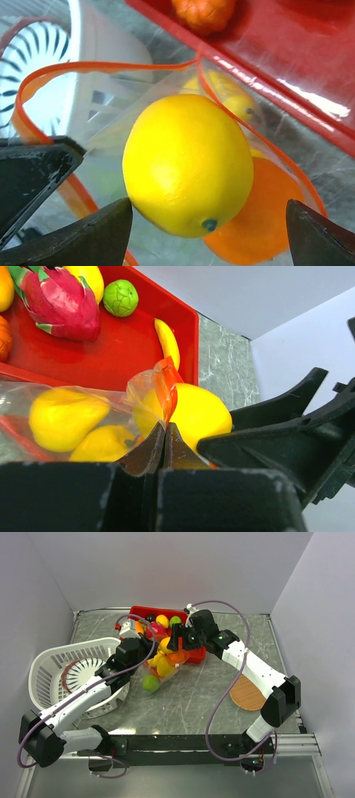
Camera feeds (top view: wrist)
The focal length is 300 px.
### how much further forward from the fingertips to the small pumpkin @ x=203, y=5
The small pumpkin @ x=203, y=5: 289 mm.

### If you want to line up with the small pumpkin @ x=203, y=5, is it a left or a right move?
Left.

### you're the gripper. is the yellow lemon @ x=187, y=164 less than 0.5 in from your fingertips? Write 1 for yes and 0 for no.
0

